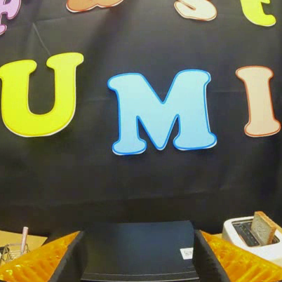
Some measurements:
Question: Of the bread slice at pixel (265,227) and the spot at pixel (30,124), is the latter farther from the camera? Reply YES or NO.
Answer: YES

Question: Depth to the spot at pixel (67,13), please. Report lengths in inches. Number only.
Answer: 26.2

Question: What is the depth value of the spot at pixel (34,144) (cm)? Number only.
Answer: 68.0

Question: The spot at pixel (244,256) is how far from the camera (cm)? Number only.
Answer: 9.7

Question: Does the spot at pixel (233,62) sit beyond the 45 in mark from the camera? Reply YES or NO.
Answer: NO

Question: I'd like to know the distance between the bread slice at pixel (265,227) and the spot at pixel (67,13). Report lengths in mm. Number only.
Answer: 968

